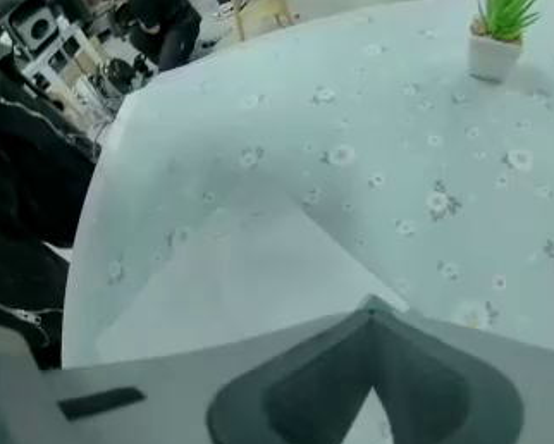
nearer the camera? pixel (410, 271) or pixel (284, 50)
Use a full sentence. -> Out of pixel (410, 271) and pixel (284, 50), closest to the camera is pixel (410, 271).
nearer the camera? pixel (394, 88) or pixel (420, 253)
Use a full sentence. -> Out of pixel (394, 88) and pixel (420, 253), closest to the camera is pixel (420, 253).
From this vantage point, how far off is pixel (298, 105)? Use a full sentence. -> From where the picture was taken, pixel (298, 105) is about 0.239 m away.
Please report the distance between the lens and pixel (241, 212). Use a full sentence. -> The camera depth at pixel (241, 212) is 0.215 m.
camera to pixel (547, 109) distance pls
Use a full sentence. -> Pixel (547, 109) sits 0.131 m from the camera.
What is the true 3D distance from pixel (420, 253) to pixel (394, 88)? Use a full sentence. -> The distance of pixel (420, 253) from pixel (394, 88) is about 0.159 m.
